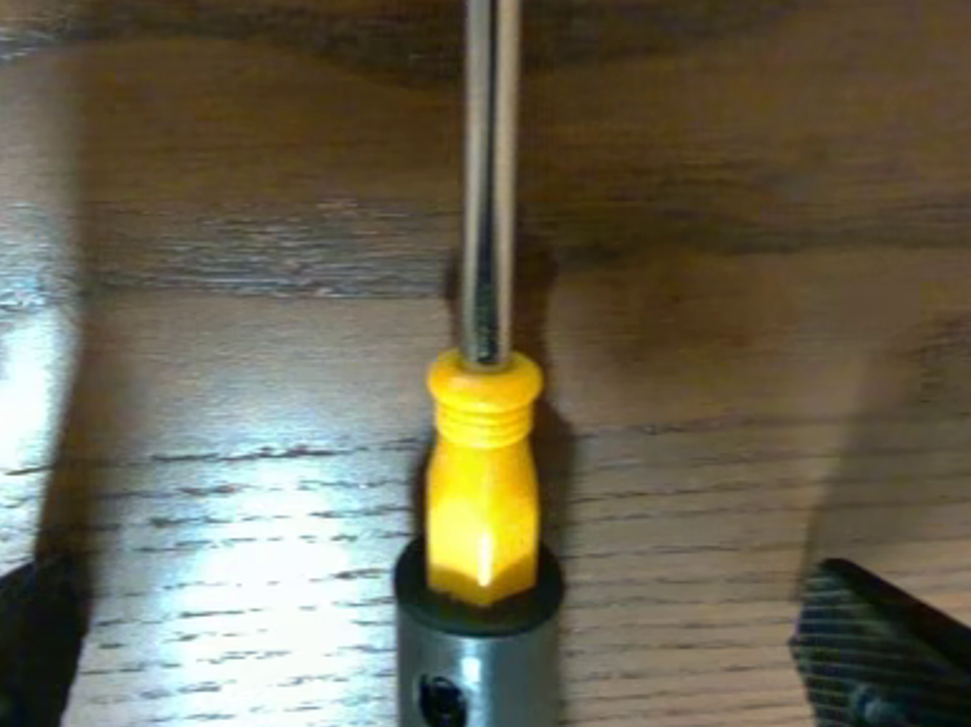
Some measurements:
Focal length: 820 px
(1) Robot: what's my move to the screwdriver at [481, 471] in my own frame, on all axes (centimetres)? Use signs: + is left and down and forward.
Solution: [-0.5, -2.7, -0.7]
